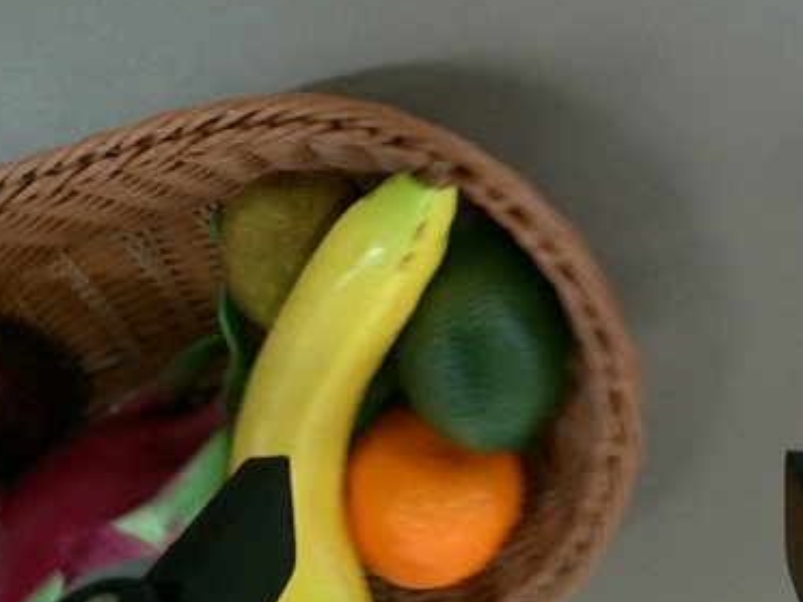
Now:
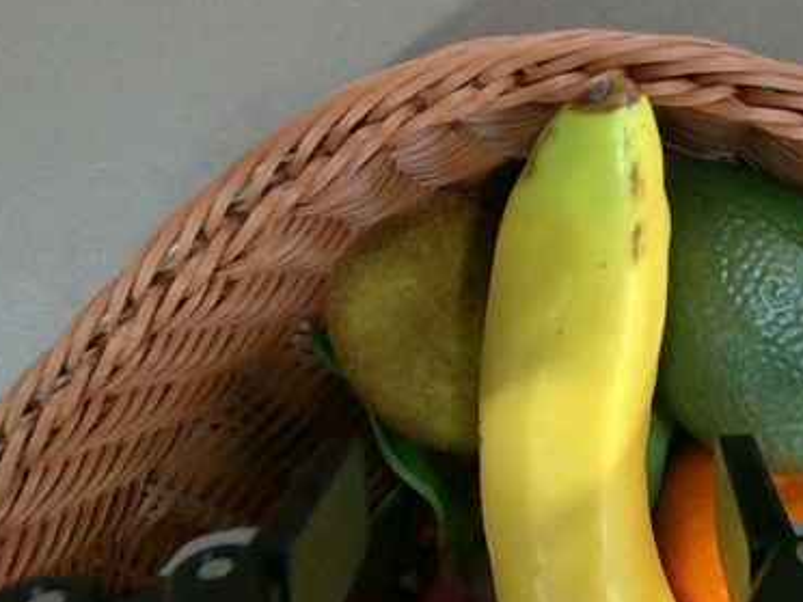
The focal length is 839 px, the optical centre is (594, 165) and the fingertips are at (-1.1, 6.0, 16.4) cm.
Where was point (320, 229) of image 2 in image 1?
[249, 159]
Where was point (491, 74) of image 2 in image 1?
[384, 130]
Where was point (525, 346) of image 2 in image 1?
[321, 287]
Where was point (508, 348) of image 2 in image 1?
[312, 283]
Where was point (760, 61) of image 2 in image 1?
[535, 203]
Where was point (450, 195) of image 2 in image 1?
[338, 176]
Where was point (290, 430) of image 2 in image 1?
[170, 265]
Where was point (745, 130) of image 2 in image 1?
[513, 233]
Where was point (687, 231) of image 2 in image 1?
[452, 269]
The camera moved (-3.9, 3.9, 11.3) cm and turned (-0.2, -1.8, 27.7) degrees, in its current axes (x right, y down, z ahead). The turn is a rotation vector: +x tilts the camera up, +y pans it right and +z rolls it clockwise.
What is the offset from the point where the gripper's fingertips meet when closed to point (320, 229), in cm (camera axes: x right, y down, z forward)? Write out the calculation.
In image 1: (249, 159)
Lens distortion: small
Corrected for the turn = (249, 159) rotated by (0.2, 1.8, -27.7) degrees = (314, 309)
Disparity in y = 309 - 229 = 80 px
Pixels from centre = 309 - 165 = 144 px
Depth = (focal length · move down - pixels from centre · move ahead) / disparity = (839 · 3.9 - 144 · 11.3) / 80 = (3272.1 - 1627.2) / 80 = 1644.9 / 80 = 20.6 cm
Right of the camera = (x - centre x) · depth / focal length = (320 - 594) · 20.6 / 839 = -6.7 cm
Down from the camera = (y - centre y) · depth / focal length = (229 - 165) · 20.6 / 839 = 1.6 cm
From the fingertips = (right, down, depth) - fingertips = (-6.7, 1.6, 20.6) - (-1.1, 6.0, 16.4) = (-5.6, -4.4, 4.2) cm
Between the fingers? no
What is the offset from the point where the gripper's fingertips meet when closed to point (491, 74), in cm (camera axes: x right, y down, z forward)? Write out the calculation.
In image 1: (384, 130)
Lens distortion: small
Corrected for the turn = (384, 130) rotated by (0.2, 1.8, -27.7) degrees = (418, 222)
Disparity in y = 222 - 74 = 148 px
Pixels from centre = 222 - 165 = 57 px
Depth = (focal length · move down - pixels from centre · move ahead) / disparity = (839 · 3.9 - 57 · 11.3) / 148 = (3272.1 - 644.1) / 148 = 2628 / 148 = 17.8 cm
Right of the camera = (x - centre x) · depth / focal length = (491 - 594) · 17.8 / 839 = -2.2 cm
Down from the camera = (y - centre y) · depth / focal length = (74 - 165) · 17.8 / 839 = -1.9 cm
From the fingertips = (right, down, depth) - fingertips = (-2.2, -1.9, 17.8) - (-1.1, 6.0, 16.4) = (-1.1, -7.9, 1.4) cm
Between the fingers? no
